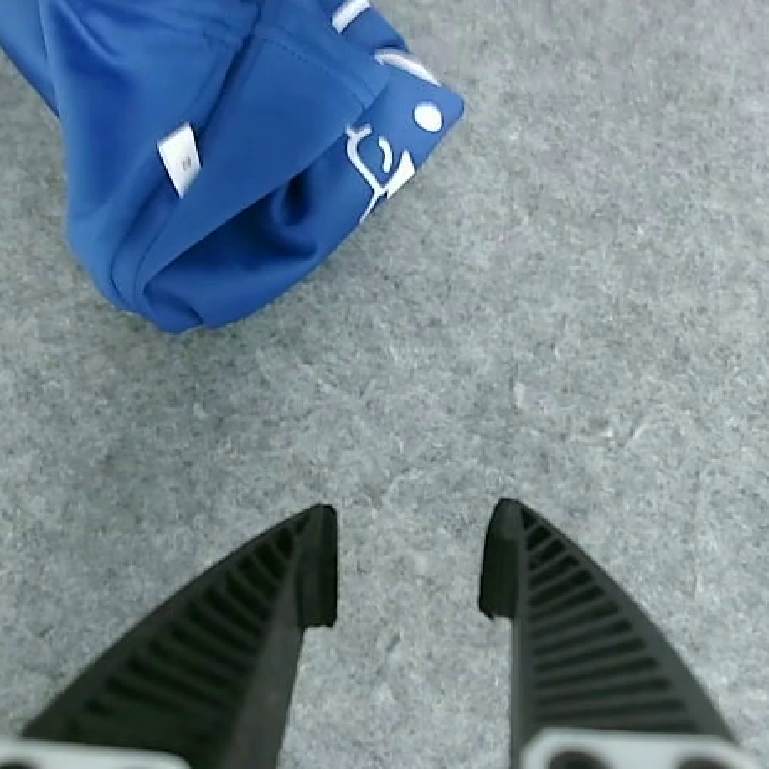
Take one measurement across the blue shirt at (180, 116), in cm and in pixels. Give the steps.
Real span ~ 13.3 cm
Edge pixels: (65, 167), (389, 24)
Span in pixels = sqrt((389 - 65)**2 + (167 - 24)**2) = 354 px
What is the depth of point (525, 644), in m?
0.097
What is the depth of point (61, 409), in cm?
26.4
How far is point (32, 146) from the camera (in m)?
0.282
